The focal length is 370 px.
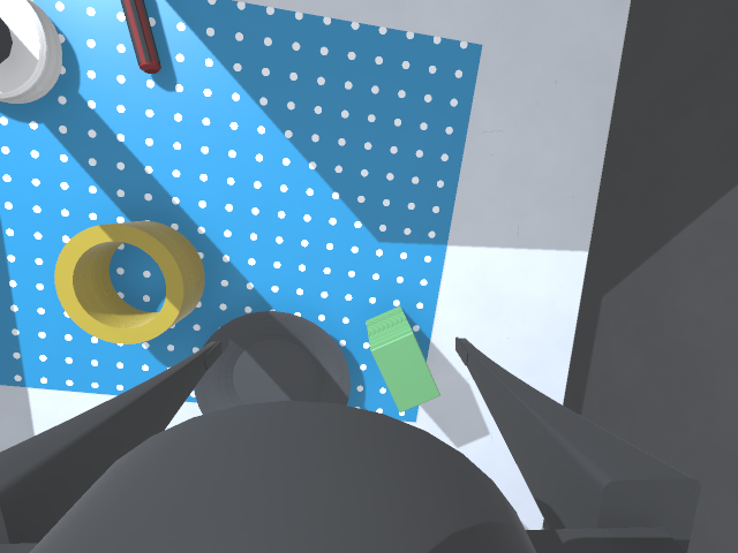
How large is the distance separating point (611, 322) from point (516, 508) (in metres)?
0.251

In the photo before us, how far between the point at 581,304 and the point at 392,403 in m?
0.297

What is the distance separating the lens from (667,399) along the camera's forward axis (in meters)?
0.360

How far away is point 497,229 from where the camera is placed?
1.205ft

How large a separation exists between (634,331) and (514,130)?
25.8 centimetres

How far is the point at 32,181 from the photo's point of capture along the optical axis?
0.334m

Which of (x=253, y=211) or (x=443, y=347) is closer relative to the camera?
(x=253, y=211)

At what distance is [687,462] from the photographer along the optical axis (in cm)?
33.6

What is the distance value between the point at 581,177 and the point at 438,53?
0.183 meters

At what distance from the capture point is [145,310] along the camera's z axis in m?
0.363

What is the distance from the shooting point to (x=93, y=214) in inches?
13.49

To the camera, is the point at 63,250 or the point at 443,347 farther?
the point at 443,347

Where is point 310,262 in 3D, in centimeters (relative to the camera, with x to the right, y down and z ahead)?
(-5.8, -1.4, 36.3)

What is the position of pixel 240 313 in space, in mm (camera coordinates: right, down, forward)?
(-130, 38, 369)

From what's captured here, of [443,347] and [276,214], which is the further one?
[443,347]

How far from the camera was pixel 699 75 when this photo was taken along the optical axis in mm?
339

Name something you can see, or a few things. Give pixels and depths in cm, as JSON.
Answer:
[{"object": "plate", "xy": [273, 364], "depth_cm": 37.8}, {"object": "box", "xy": [400, 360], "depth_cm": 30.4}]

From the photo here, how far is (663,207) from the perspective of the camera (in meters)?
0.372
